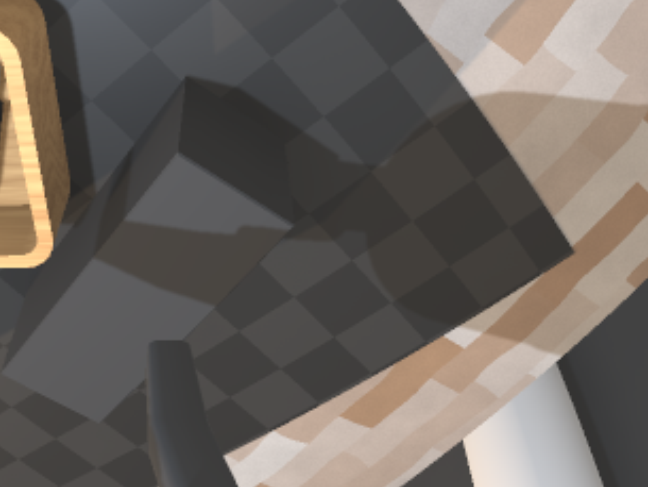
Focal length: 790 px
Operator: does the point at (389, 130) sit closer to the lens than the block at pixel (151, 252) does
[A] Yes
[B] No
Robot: B
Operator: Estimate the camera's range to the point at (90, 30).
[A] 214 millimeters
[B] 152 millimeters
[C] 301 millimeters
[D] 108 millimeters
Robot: A
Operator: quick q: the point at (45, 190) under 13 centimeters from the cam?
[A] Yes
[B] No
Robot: B
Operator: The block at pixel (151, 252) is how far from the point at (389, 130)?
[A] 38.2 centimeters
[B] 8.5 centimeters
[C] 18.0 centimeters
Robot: B
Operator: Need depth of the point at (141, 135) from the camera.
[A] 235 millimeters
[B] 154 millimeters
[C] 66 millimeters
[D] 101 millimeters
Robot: A
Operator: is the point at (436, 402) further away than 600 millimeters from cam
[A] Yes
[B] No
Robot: B
